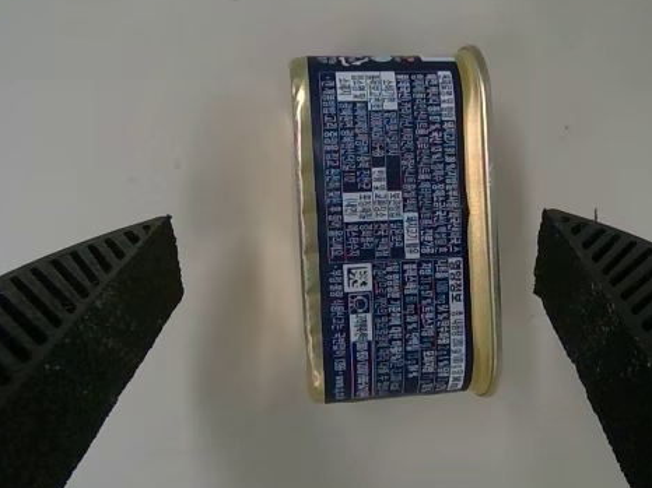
| the can near x=388, y=230 width estimate | 4.9 cm |
| true length of the can near x=388, y=230 | 8.9 cm |
| camera depth of the can near x=388, y=230 | 14.0 cm |
